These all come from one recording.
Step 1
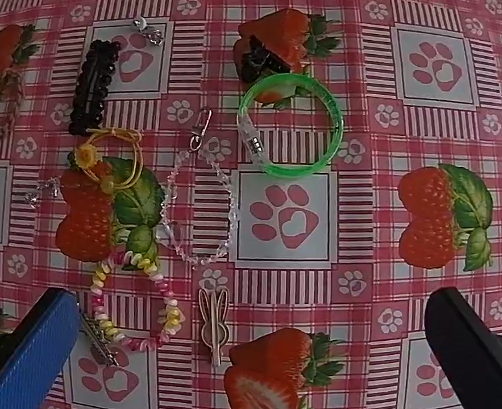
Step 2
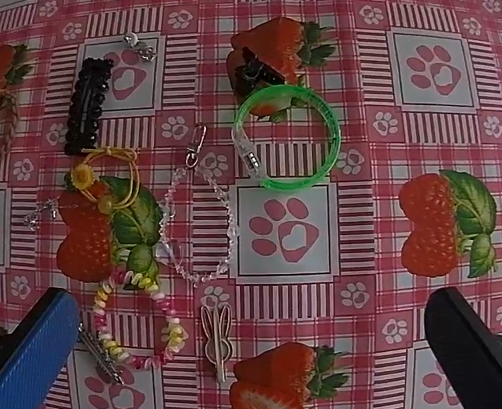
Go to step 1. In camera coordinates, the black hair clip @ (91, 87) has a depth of 296 mm.
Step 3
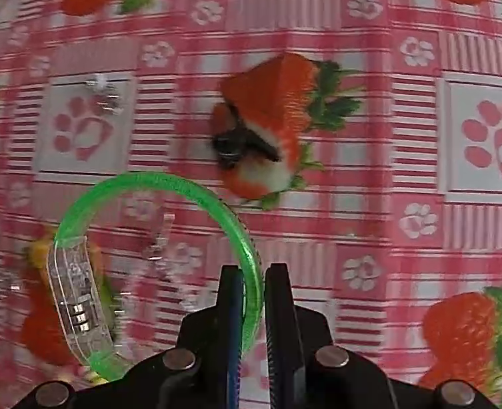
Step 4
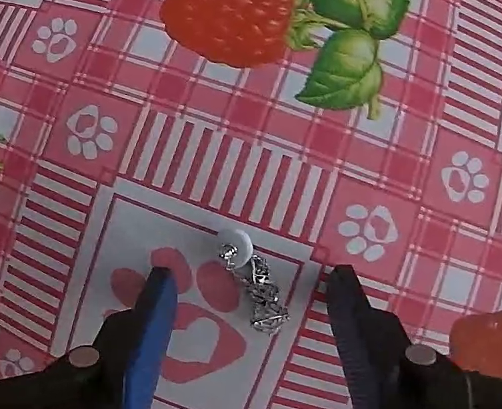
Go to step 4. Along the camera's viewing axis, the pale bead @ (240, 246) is 129 mm out.
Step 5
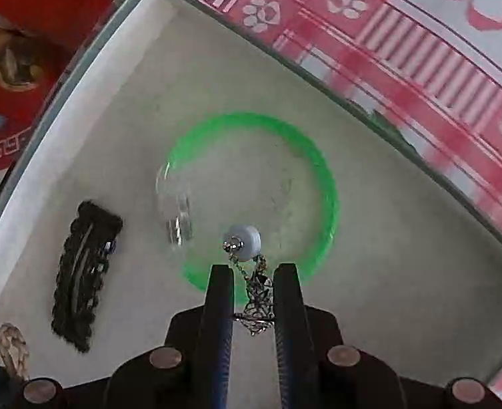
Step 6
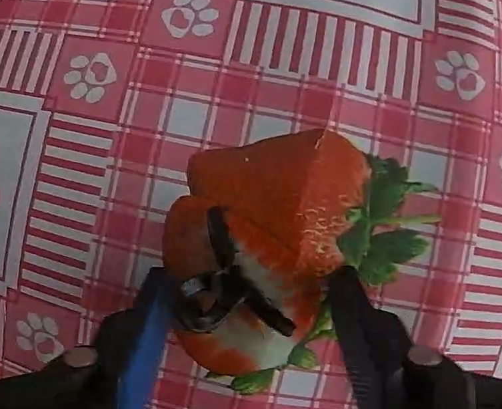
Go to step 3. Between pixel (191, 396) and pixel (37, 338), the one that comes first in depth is pixel (191, 396).
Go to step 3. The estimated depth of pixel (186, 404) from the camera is 70 mm.
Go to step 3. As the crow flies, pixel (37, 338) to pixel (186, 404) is 230 mm.
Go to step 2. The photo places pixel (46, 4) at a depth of 316 mm.
